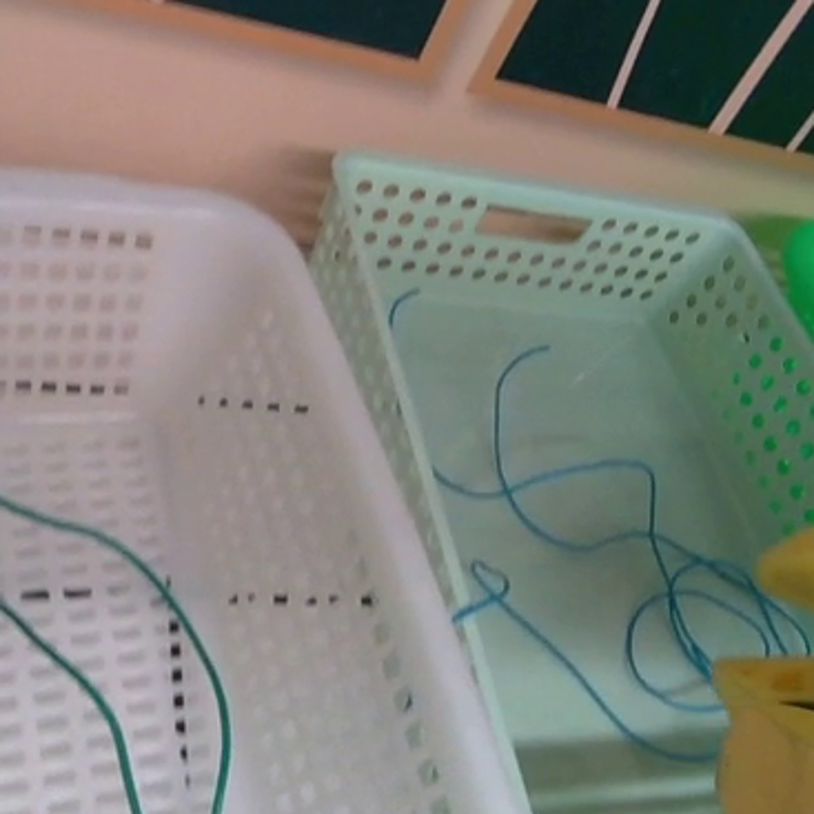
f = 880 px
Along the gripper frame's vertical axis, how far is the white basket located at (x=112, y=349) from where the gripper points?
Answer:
5.8cm down
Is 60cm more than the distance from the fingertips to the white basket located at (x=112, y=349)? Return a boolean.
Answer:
True
